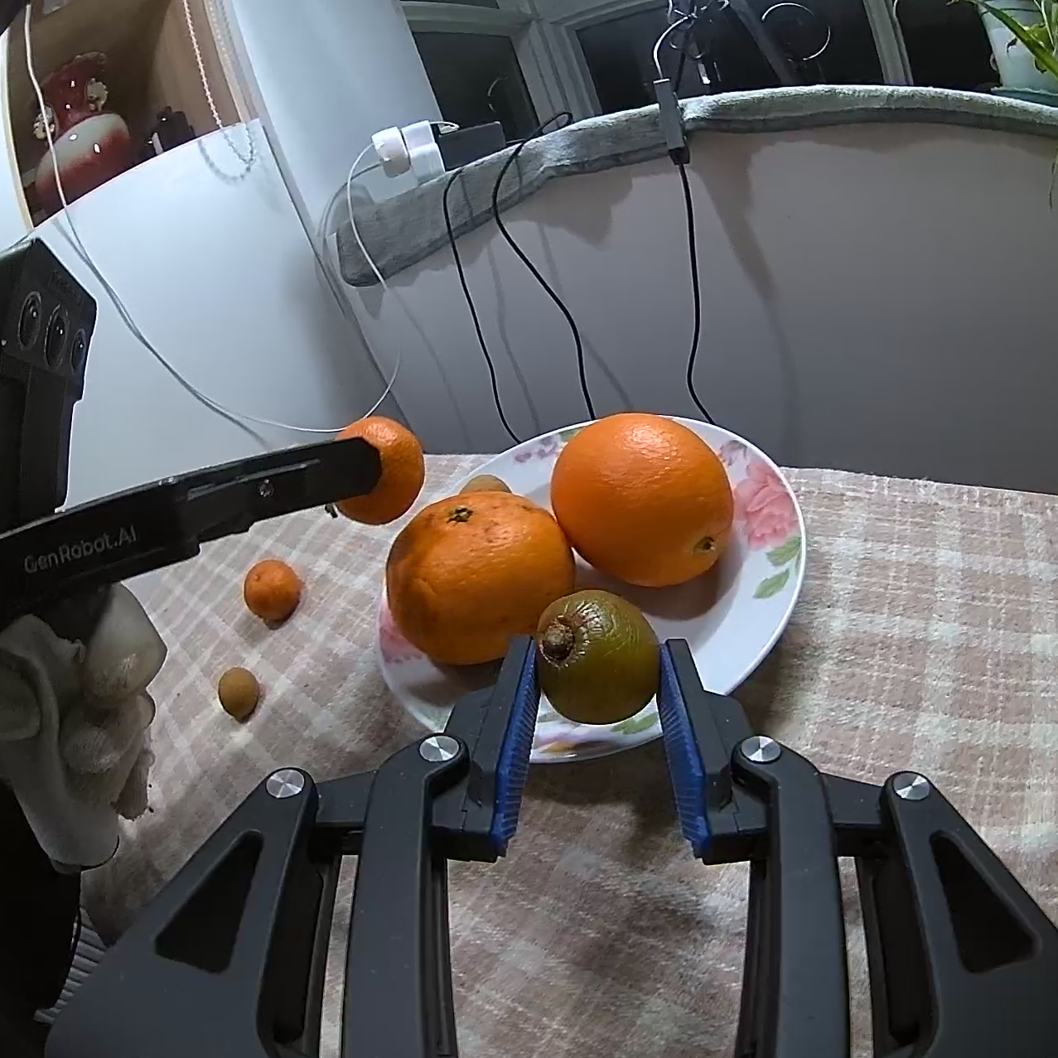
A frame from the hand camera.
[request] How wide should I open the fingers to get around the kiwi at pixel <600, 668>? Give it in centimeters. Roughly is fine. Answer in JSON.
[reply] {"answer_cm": 3}
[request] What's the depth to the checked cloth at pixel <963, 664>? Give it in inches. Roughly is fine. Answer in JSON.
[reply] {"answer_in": 6}
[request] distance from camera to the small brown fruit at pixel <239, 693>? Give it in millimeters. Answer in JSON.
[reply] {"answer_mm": 216}
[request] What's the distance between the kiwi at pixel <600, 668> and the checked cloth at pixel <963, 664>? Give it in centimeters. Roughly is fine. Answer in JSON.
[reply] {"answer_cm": 14}
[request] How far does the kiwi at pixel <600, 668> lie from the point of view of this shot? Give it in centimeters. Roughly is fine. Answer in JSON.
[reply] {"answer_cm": 11}
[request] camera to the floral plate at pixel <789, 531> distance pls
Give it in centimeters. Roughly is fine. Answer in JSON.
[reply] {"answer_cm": 18}
